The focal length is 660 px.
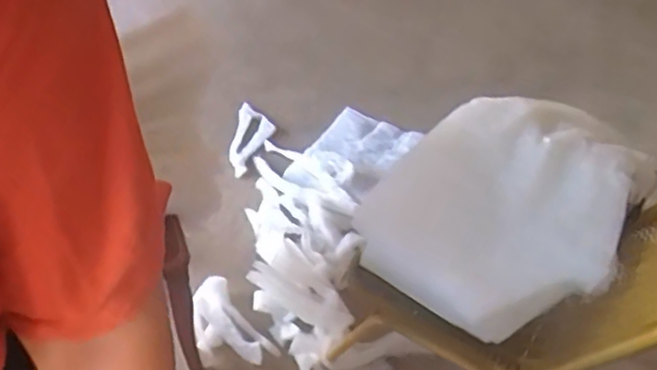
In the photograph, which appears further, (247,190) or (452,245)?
(247,190)

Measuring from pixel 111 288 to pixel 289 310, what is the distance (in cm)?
108.5

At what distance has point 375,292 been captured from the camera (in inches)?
43.43

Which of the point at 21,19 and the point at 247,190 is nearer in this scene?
the point at 21,19

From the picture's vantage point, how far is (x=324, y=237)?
5.045ft

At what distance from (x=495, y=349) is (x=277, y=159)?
34.68 inches

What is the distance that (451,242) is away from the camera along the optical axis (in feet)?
3.374

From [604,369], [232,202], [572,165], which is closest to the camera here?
[572,165]

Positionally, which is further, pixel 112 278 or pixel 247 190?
pixel 247 190

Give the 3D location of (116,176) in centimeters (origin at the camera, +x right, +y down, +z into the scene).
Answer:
(-8.8, -0.3, 26.7)

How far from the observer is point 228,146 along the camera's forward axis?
5.801ft

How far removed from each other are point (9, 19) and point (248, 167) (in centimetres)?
152.5

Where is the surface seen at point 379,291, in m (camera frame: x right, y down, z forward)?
(0.082, 0.174, 1.101)

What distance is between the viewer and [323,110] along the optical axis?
188.2cm

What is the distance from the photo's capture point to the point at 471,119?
1.119 m

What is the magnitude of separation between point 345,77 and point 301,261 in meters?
0.725

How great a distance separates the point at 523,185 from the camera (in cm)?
106.2

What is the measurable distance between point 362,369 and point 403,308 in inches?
11.52

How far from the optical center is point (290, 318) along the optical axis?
1.357m

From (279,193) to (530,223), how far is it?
0.735m

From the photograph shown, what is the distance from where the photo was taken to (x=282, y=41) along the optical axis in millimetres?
2090

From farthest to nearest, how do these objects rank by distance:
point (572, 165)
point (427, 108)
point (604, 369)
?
point (427, 108) > point (604, 369) > point (572, 165)

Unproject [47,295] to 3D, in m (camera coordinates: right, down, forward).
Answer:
(-0.122, 0.048, 0.277)
